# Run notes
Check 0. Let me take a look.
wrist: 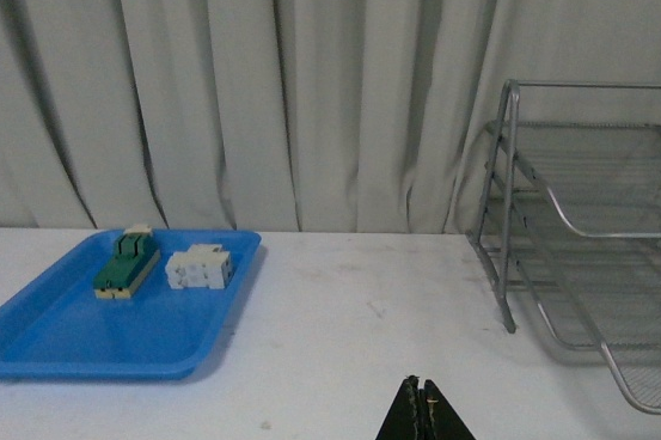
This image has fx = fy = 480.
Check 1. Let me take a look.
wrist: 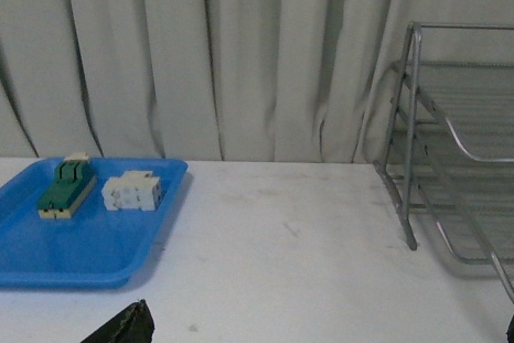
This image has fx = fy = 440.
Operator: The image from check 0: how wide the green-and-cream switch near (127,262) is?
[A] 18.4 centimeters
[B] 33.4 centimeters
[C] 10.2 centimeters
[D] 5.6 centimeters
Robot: [D] 5.6 centimeters
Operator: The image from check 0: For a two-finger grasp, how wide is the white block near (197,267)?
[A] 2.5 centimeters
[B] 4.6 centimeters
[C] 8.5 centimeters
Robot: [C] 8.5 centimeters
